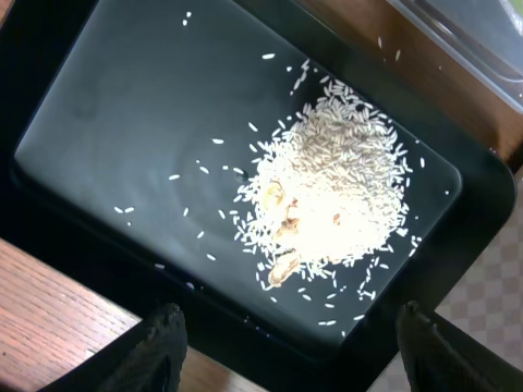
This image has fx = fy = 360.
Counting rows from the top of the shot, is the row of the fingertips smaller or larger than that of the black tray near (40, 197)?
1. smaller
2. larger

2

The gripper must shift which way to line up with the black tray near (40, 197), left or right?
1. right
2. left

2

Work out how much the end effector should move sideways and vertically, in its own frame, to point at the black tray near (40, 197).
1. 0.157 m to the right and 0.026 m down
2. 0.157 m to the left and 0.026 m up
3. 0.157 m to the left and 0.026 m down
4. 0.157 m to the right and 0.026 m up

3

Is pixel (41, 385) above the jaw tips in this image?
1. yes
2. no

2

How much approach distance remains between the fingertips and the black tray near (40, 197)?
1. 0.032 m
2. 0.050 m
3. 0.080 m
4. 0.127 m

4

